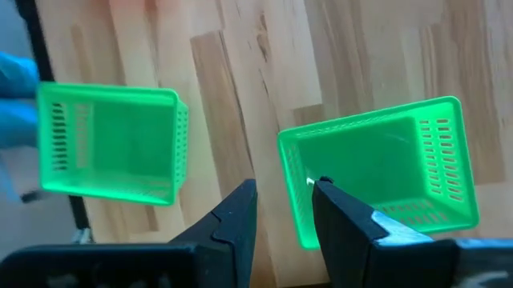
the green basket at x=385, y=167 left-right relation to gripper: Right
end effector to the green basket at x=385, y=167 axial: 0.154 m
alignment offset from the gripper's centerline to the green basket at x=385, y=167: 0.121 m right / 0.064 m down
